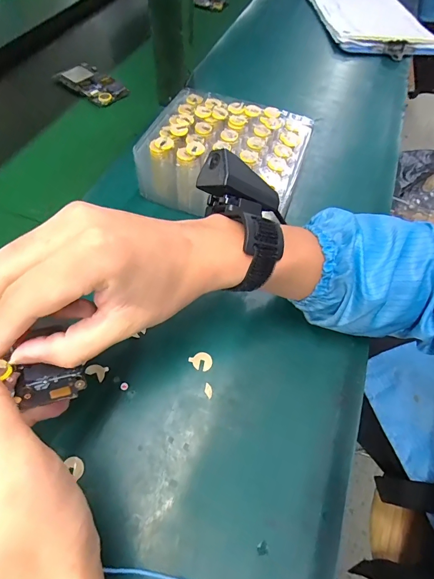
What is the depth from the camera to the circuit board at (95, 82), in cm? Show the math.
Edges: (53, 77), (128, 93)
Actual size across the line of sight ~ 12.4 cm
Size in the image = sqrt((128 - 53)**2 + (93 - 77)**2) = 77 px
Focal length ~ 340 px
Depth = focal length * actual size / size in the image = 340 * 12.4 / 77 = 54.8 cm
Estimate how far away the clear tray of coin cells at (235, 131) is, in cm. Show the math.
Edges: (133, 152), (305, 152)
Actual size across the line of sight ~ 20.3 cm
Size in the image = 305 - 133 = 172 px
Depth = focal length * actual size / size in the image = 340 * 20.3 / 172 = 40.1 cm
